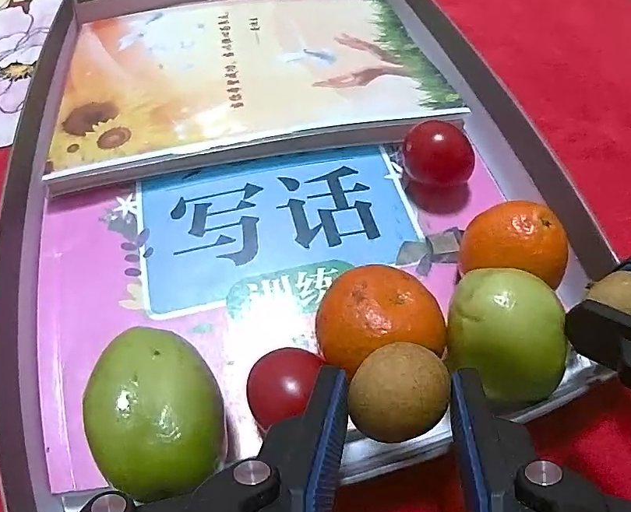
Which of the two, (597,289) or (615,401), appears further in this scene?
(615,401)

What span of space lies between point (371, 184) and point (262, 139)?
0.052 meters

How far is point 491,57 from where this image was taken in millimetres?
270

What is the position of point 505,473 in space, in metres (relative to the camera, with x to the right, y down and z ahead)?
(0.033, 0.040, 0.075)

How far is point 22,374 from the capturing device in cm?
14.5

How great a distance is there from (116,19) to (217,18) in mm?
70

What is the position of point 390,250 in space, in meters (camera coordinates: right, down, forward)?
(0.030, -0.002, 0.192)

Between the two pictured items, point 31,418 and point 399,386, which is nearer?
point 399,386

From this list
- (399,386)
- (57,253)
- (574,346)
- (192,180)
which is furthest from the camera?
(192,180)

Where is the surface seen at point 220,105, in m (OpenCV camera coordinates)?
(-0.047, -0.071, 0.219)

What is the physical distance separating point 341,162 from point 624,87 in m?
0.215

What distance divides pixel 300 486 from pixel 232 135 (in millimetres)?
161

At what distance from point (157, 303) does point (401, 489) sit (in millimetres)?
110

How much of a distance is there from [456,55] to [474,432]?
0.219 m

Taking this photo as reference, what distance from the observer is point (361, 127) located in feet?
0.689

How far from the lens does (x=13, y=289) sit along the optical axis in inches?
6.14

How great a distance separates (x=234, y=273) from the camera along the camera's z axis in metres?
0.183

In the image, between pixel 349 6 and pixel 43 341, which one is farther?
pixel 349 6

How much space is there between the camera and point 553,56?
10.84 inches

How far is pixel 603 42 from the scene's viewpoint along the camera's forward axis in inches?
11.39

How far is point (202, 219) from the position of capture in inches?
7.70

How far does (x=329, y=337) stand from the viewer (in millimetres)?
144

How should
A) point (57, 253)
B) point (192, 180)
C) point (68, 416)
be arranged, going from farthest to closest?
1. point (192, 180)
2. point (57, 253)
3. point (68, 416)
